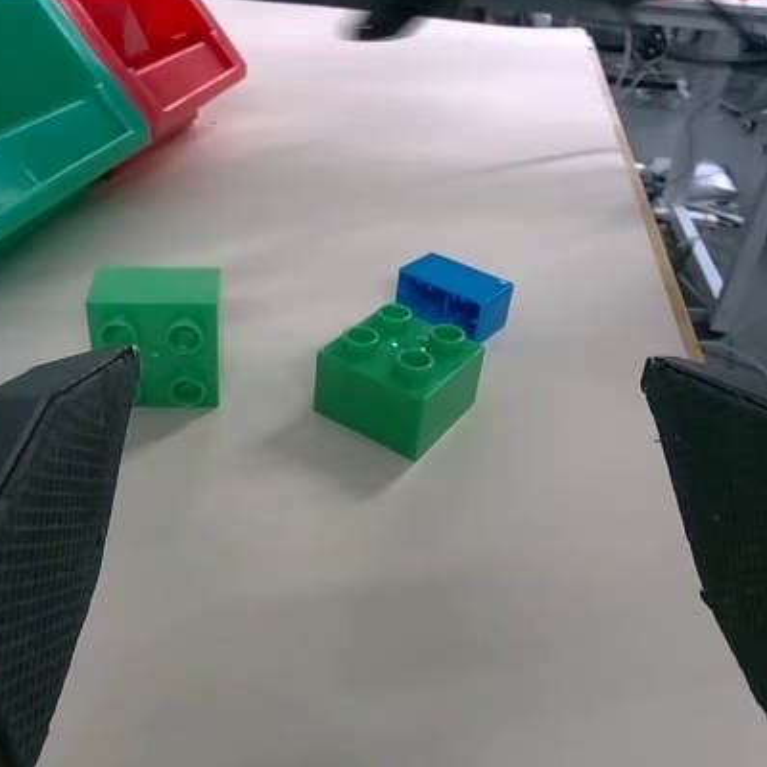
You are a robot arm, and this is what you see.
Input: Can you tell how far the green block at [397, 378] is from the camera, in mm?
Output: about 185 mm
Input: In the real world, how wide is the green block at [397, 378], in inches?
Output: about 1.6 in
